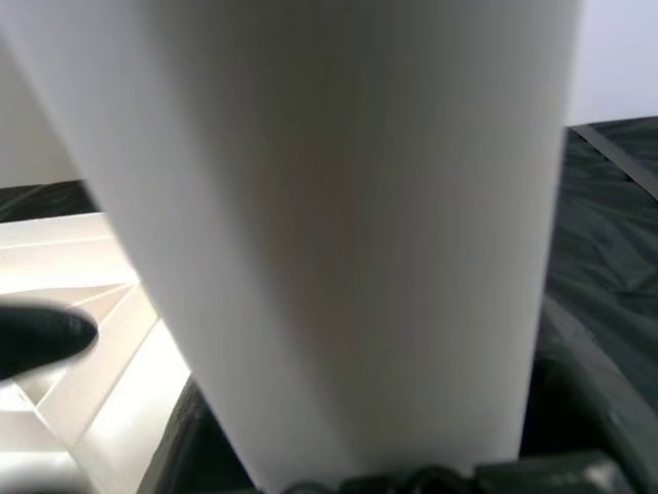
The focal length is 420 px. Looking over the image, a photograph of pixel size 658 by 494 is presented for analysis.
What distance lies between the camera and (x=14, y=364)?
4.14 inches

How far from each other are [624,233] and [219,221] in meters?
0.420

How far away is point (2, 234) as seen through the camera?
375mm

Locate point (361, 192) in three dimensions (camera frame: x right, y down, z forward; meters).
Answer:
(0.003, -0.005, 0.045)

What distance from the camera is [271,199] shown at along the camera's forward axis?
0.148 feet

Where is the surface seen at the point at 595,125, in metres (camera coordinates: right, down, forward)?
(0.291, -0.127, 0.456)

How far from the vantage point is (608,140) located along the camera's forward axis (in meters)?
0.450

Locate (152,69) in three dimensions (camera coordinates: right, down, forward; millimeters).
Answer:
(-17, -17, 41)

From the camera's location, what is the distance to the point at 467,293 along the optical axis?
53 mm

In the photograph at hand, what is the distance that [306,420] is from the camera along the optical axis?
0.199ft

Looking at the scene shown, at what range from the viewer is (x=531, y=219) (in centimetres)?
5.2

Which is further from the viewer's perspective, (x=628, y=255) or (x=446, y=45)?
(x=628, y=255)

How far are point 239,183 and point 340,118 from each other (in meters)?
0.013

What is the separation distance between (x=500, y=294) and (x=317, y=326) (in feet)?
0.080

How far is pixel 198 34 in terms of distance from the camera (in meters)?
0.039

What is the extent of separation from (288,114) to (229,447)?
0.178 feet

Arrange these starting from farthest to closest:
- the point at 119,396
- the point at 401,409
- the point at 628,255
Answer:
the point at 628,255
the point at 119,396
the point at 401,409

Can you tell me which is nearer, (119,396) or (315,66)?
(315,66)

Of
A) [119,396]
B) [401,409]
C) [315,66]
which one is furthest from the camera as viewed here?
[119,396]

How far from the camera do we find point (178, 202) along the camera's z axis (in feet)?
0.155

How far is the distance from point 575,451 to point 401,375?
31 mm

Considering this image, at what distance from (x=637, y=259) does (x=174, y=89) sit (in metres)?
0.398

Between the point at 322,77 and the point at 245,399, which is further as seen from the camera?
the point at 245,399
